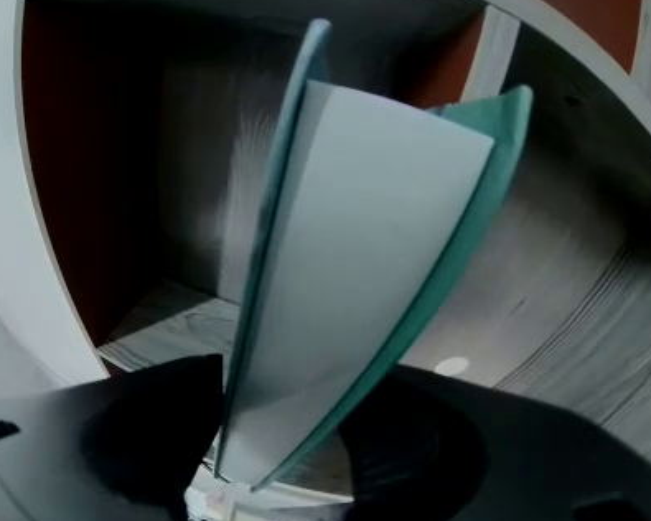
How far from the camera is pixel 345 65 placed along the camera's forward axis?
15.1cm

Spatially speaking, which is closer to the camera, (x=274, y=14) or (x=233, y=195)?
(x=274, y=14)

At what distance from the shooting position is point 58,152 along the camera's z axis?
96 millimetres

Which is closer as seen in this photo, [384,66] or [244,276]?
[384,66]

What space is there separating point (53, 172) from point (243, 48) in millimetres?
169

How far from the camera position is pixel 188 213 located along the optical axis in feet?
0.781

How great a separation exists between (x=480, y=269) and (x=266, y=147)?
23.9 cm

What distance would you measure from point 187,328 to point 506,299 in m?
0.364

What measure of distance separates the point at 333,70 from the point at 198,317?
11.45 inches

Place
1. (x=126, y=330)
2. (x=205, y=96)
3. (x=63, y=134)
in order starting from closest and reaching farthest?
(x=63, y=134) < (x=205, y=96) < (x=126, y=330)

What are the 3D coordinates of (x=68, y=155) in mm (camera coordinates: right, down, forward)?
(-171, -69, 105)

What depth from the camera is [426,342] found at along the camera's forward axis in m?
0.306

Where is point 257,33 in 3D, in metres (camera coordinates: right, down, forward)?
(-0.045, -0.174, 0.142)

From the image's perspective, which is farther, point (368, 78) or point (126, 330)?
point (126, 330)

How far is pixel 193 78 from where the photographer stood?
162 millimetres

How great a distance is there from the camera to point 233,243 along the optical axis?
254 millimetres

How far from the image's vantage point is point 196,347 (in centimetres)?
24.4

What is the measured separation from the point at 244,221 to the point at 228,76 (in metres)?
0.136

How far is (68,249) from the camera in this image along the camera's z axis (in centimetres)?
13.1

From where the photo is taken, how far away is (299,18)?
103 millimetres

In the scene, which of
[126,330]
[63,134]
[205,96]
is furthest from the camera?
[126,330]

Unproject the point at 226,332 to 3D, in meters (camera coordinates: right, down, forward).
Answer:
(-0.114, 0.087, 0.275)

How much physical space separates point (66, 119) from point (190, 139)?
0.366 feet
